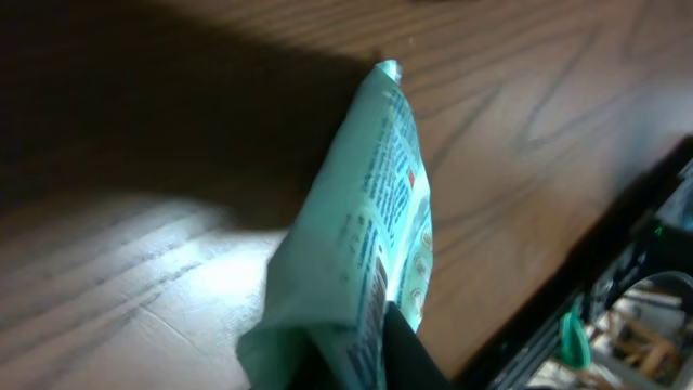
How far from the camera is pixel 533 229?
27.2 cm

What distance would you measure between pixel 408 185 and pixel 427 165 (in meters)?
0.063

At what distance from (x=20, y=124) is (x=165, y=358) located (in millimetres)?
91

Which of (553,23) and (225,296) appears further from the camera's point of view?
(553,23)

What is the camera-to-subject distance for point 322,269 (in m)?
0.074

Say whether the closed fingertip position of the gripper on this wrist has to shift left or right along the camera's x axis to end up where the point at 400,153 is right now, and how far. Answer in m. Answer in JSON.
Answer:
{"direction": "right", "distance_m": 0.018}

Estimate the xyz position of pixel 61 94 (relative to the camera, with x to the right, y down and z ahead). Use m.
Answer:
(-0.076, -0.027, 0.092)

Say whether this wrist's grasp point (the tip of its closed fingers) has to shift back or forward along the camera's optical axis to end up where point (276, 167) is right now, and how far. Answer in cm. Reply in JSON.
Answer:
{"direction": "forward", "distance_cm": 3.9}

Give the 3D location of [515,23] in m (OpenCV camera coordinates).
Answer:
(0.091, -0.094, 0.190)

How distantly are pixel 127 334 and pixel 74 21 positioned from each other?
0.322ft

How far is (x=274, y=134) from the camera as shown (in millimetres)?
130

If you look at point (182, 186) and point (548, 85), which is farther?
point (548, 85)

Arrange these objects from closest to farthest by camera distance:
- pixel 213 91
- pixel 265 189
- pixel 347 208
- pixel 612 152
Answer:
pixel 347 208 → pixel 213 91 → pixel 265 189 → pixel 612 152

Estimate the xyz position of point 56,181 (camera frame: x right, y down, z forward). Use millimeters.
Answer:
(-82, -4, 97)

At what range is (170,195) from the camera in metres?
0.116

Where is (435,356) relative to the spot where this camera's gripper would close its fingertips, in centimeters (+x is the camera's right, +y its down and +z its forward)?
(1.7, -0.4, -3.1)

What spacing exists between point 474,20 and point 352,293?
158 mm

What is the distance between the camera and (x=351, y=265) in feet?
0.248

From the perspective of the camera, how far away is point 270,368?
6.1cm

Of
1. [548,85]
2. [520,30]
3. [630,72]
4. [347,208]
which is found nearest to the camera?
[347,208]

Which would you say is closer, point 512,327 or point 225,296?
point 225,296

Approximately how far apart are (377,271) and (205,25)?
89 millimetres

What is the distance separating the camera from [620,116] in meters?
0.304

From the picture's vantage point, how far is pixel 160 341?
12.8 cm

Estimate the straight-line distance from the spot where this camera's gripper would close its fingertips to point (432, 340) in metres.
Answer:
0.164

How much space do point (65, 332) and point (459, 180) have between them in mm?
186

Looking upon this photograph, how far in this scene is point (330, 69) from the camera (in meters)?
0.135
